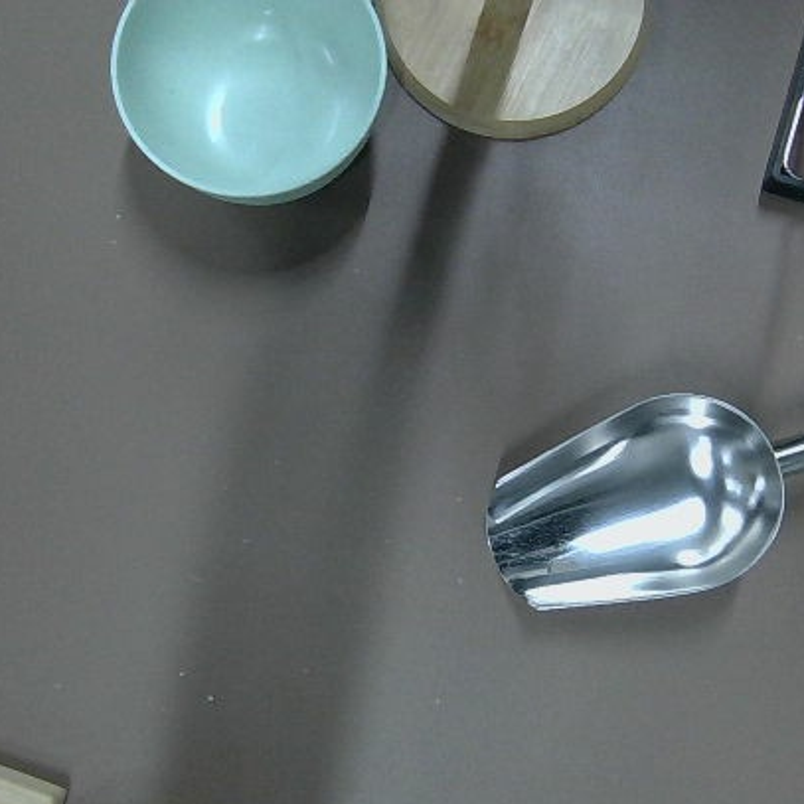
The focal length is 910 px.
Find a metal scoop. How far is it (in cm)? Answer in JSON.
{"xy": [658, 502], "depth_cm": 46.3}
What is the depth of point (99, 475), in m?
0.483
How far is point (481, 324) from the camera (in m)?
0.492
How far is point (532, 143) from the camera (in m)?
0.502
